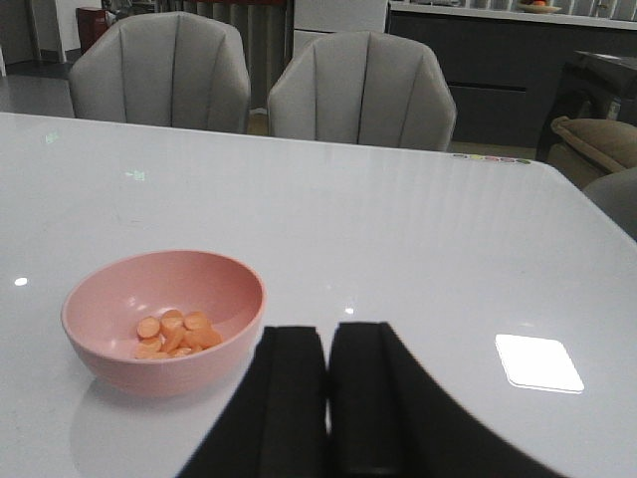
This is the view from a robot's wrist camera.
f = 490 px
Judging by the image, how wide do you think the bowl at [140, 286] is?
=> About 12.2 centimeters
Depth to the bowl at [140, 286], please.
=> About 38.2 centimeters
